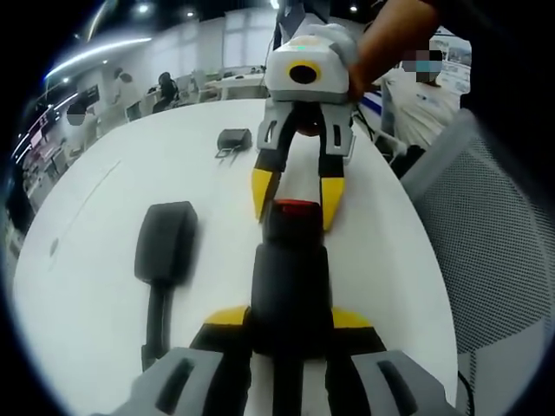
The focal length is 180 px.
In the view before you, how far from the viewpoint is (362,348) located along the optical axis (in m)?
0.062

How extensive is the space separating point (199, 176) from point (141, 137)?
36.1 centimetres

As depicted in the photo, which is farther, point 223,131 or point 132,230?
point 223,131

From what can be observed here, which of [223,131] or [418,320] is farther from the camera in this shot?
[223,131]

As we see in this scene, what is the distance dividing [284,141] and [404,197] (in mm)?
188

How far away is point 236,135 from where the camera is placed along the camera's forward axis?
263 mm

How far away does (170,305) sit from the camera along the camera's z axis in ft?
0.379

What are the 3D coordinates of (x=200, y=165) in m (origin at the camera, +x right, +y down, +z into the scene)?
(-0.126, -0.084, 0.242)

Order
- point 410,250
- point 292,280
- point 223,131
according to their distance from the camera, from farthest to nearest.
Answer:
point 223,131 > point 410,250 > point 292,280

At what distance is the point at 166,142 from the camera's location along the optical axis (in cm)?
30.8

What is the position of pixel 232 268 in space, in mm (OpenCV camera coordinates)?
(-44, 38, 145)

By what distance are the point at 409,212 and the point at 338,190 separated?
130mm

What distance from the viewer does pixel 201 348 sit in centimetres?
6.0

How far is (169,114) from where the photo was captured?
0.492 meters

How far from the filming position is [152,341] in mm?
87

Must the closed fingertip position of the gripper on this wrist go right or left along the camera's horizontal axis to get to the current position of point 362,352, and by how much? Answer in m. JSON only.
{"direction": "right", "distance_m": 0.029}

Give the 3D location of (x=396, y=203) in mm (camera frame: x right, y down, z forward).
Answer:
(151, -27, 217)

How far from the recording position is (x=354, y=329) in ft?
0.257

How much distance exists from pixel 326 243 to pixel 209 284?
110mm

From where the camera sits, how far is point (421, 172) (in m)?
0.233

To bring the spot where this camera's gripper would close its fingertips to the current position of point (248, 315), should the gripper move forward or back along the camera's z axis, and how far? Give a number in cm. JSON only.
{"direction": "back", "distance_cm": 2.0}

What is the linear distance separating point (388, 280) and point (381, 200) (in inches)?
4.49

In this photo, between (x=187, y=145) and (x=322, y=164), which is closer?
(x=322, y=164)

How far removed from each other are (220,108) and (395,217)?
569 millimetres

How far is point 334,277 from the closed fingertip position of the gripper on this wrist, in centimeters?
4.9

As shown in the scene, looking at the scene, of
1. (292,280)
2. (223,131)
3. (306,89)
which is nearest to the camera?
(292,280)

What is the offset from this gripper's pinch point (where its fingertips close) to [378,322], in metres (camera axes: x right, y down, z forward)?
(0.071, 0.022, 0.003)
